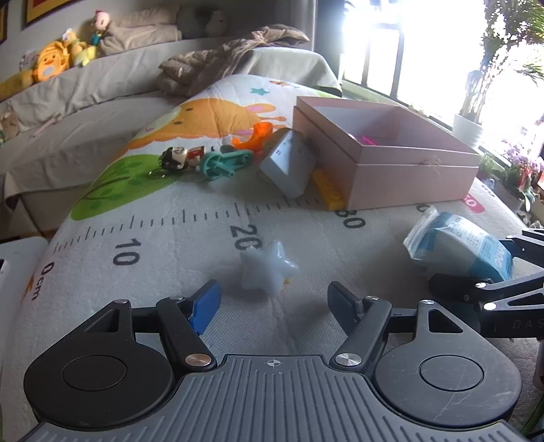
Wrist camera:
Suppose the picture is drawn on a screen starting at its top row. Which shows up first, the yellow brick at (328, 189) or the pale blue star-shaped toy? The yellow brick.
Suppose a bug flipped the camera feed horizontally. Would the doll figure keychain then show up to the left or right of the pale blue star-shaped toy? Right.
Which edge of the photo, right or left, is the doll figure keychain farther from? Right.
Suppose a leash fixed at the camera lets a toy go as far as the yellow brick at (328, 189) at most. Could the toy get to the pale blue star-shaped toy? Yes.
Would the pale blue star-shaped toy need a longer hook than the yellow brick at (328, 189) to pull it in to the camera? No.
